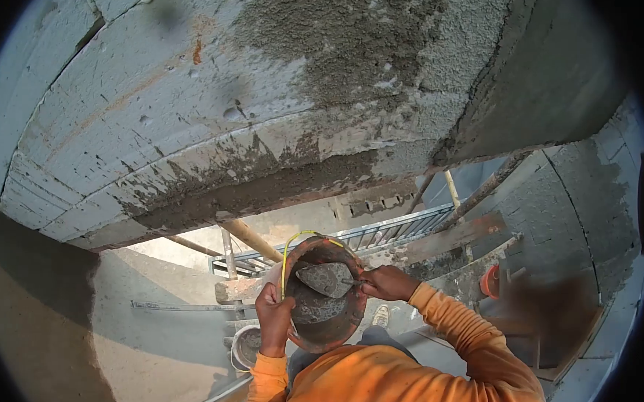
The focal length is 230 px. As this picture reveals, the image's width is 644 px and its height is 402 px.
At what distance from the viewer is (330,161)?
38.2 cm

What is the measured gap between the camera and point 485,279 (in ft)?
4.085

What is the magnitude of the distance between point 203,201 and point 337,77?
0.328 m

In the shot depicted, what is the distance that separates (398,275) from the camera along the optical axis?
1.574 feet

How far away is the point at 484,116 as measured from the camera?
1.003ft

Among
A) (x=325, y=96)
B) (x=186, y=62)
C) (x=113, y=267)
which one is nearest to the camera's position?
(x=186, y=62)

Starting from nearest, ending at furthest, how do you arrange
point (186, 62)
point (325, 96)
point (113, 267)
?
point (186, 62), point (325, 96), point (113, 267)

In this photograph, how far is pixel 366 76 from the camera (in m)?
0.229

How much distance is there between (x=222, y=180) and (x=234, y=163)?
0.051 meters

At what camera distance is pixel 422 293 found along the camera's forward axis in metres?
0.431

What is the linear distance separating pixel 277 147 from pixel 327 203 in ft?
24.209

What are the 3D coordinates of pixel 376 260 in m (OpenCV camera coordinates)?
(0.403, 0.442, 1.600)

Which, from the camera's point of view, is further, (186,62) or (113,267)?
(113,267)

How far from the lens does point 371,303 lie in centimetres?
137.1

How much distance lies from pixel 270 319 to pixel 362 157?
0.345m

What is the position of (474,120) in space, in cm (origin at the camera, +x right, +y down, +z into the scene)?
(27.1, -14.4, 31.4)

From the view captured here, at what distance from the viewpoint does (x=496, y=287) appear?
1198 mm

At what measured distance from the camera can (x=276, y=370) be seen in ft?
1.095

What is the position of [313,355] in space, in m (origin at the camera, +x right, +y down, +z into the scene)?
(-0.019, 0.453, 0.547)

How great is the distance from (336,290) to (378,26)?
0.564 m

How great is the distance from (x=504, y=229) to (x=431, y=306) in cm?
186.4
